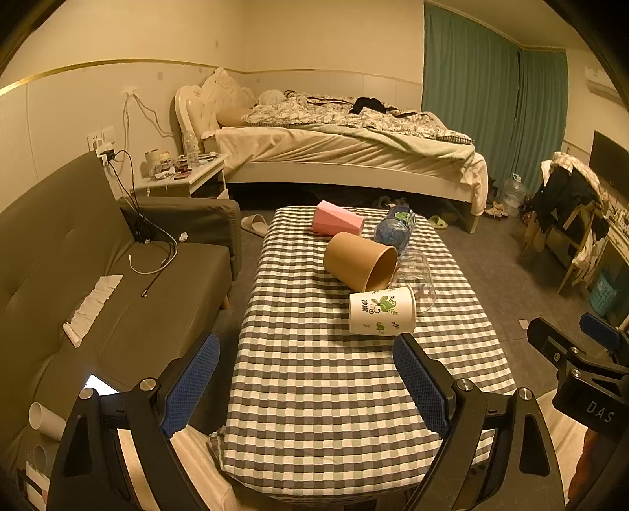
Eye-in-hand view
quick check: the grey sofa at column 167, row 311 or point column 322, row 431 closer to cam? Format: JSON
Answer: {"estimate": "point column 322, row 431"}
Is the brown paper cup at column 360, row 261 or is the pink cup at column 337, row 223 the farther one from the camera? Format: JSON
Answer: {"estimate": "pink cup"}
Which one is closer to the lens, the bed at column 346, row 149 or point column 162, row 153, in this image? Format: JSON
Answer: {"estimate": "point column 162, row 153"}
Estimate, in the real 3D scene, the distance from the brown paper cup at column 360, row 261 to the grey sofa at column 167, row 311. I need it in cm. Format: JSON
Answer: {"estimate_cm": 54.8}
Length of the straight line joining the pink cup at column 337, row 223 and the bed at column 346, row 149 in cm? Format: JSON
Answer: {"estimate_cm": 106.5}
For the checked table at column 315, row 393 and point column 320, row 106, whose distance to the camera is larger? Format: JSON
Answer: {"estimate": "point column 320, row 106"}
I'd like the distance from the camera to the blue plastic bottle at column 393, row 230. I need it in cm. Format: JSON
Answer: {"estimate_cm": 43.3}
